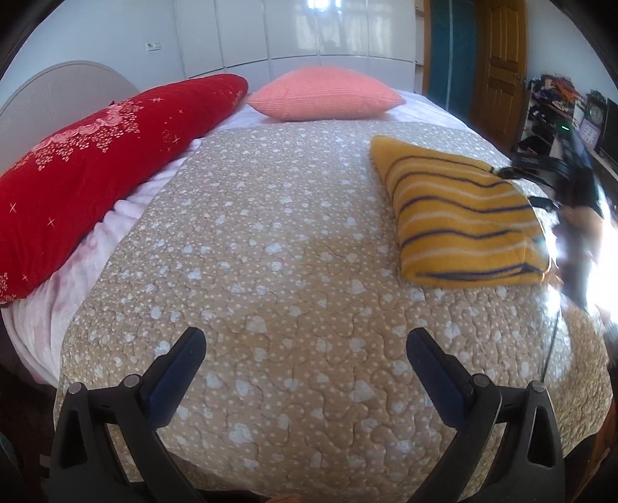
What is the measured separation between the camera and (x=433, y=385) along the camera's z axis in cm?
7.4

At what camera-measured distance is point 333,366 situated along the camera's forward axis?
0.166m

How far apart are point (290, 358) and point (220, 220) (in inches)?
8.18

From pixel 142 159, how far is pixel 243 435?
519 millimetres

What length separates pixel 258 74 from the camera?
1.571 metres

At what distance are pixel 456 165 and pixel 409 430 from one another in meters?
0.287

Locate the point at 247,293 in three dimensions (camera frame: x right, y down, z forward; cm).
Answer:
(-5.5, 3.2, 21.7)

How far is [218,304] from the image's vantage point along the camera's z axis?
0.686ft

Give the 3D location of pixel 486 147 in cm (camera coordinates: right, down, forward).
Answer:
(48.8, -30.1, 45.1)

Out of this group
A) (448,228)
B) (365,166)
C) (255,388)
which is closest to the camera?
(255,388)

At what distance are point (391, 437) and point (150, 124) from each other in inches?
24.93

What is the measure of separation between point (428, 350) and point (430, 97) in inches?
127.54

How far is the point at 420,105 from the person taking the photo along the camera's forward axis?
73.7cm

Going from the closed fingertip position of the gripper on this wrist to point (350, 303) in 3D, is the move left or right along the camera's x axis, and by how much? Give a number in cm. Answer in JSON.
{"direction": "right", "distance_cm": 3.9}

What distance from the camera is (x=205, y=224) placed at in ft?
0.975

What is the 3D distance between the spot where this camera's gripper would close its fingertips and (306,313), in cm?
6.9

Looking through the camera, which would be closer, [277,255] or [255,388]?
[255,388]

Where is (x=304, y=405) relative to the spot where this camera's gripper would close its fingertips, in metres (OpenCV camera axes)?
(-0.001, 0.069, 0.016)

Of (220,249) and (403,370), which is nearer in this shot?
(403,370)

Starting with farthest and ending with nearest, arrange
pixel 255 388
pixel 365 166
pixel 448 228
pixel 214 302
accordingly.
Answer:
pixel 365 166
pixel 214 302
pixel 448 228
pixel 255 388

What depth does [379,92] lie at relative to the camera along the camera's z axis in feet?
1.562

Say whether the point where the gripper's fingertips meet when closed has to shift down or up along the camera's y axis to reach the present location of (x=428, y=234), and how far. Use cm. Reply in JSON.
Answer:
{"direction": "up", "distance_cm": 5.7}

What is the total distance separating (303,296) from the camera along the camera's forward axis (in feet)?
0.692

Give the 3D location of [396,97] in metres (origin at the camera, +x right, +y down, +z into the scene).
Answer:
(0.230, -0.412, 0.471)

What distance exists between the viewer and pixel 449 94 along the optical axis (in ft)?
6.693

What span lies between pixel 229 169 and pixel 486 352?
18.57 inches

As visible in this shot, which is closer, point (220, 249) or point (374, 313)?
point (374, 313)
